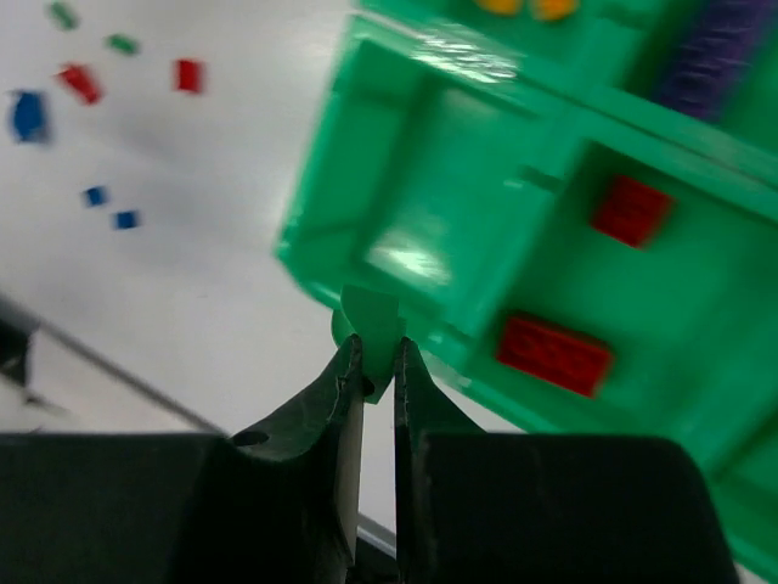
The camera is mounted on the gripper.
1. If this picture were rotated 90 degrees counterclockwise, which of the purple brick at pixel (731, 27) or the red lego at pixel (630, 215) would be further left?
The purple brick.
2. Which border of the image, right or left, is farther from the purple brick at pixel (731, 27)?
Left.
